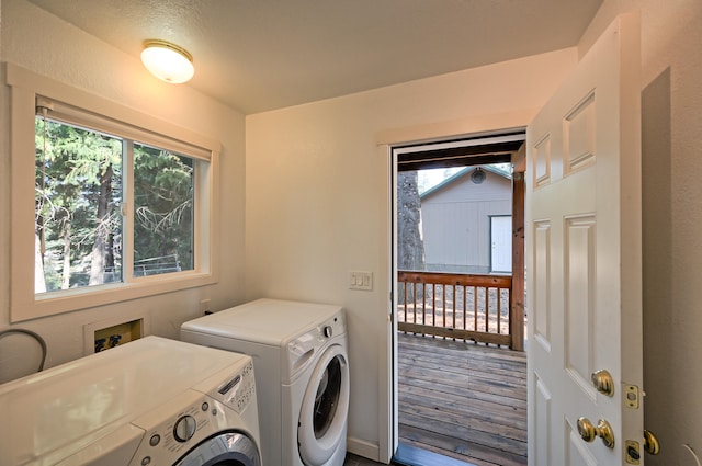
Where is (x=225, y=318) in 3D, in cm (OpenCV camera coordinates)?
(-71, 49, 160)

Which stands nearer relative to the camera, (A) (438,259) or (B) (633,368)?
(B) (633,368)

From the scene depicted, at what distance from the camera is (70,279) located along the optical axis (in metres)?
1.35

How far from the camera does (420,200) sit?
6.43 meters

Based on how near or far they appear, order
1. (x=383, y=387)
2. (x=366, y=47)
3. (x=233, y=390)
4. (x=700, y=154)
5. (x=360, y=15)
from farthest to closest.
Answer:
(x=383, y=387) > (x=366, y=47) > (x=360, y=15) > (x=233, y=390) > (x=700, y=154)

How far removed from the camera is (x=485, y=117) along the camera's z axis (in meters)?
1.55

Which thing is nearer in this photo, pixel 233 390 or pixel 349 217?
pixel 233 390

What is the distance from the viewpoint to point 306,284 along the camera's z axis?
2.04 meters

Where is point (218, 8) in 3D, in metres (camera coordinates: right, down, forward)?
(-0.54, -0.92, 1.15)

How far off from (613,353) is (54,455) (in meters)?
1.32

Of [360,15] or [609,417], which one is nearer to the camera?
[609,417]

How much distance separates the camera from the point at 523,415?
2182mm

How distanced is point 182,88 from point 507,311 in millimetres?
4054

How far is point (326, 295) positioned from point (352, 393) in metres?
0.66

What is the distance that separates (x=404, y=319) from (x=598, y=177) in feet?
11.5

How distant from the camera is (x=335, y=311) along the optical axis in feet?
5.73

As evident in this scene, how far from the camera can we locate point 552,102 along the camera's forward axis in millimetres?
1113

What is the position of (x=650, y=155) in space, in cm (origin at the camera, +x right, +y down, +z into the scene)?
(88, -23, 83)

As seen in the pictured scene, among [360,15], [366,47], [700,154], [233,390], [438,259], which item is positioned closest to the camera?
[700,154]

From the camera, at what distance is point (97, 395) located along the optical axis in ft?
2.86

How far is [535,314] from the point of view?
4.32ft

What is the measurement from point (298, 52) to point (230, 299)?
5.54ft

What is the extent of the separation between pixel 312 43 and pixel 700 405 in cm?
180
